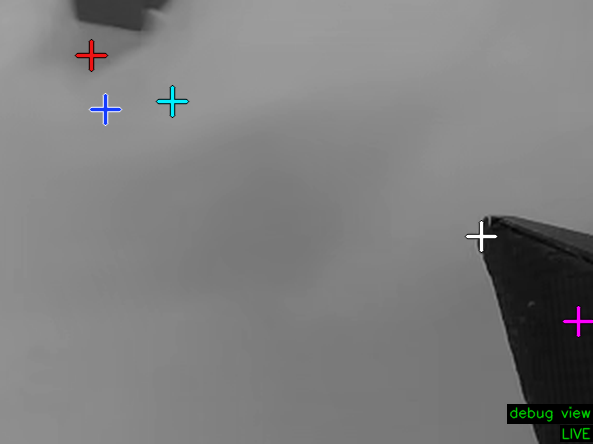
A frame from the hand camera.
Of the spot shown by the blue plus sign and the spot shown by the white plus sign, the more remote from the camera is the spot shown by the blue plus sign.
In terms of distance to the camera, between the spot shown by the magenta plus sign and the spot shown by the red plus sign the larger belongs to the spot shown by the red plus sign.
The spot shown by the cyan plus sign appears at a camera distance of 183 millimeters.
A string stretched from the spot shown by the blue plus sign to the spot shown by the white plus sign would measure 106 millimeters.
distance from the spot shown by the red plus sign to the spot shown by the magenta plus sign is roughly 143 millimeters
